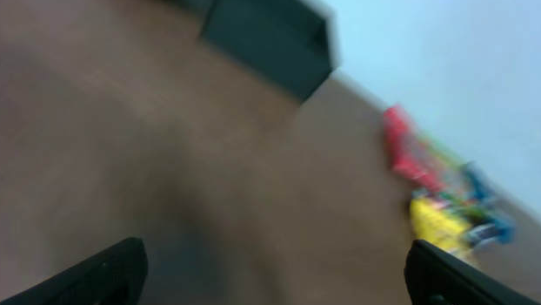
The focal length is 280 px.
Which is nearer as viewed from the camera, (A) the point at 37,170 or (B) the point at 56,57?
(A) the point at 37,170

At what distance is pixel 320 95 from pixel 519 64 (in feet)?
1.460

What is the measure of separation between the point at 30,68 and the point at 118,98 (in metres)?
0.064

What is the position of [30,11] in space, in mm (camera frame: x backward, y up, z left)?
(-252, 125, 213)

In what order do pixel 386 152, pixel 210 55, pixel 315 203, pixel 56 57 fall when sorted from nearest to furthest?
pixel 56 57 → pixel 315 203 → pixel 210 55 → pixel 386 152

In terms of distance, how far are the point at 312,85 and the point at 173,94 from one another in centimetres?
21.1

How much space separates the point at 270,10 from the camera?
54.4 cm

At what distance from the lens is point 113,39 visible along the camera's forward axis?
0.288 meters

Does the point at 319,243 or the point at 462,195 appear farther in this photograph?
the point at 462,195

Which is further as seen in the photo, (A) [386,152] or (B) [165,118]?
(A) [386,152]

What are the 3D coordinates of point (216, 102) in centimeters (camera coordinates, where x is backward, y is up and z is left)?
(-32.1, 5.7, 6.1)

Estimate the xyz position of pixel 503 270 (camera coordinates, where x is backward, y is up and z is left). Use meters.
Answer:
(-0.496, -0.212, -0.419)

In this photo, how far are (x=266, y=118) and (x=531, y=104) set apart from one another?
0.644m

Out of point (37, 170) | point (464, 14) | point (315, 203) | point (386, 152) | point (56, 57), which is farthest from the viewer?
point (464, 14)

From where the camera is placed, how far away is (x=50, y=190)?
0.187 meters

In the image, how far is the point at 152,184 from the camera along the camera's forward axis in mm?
227

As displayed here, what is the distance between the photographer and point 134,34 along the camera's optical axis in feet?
1.012

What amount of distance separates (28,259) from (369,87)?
0.622 meters

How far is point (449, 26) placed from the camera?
0.540 meters

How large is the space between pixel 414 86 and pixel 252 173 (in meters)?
0.510

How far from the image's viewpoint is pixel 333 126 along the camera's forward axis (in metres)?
0.440

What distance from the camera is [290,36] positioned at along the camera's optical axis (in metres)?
0.374

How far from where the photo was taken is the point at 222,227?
0.789ft
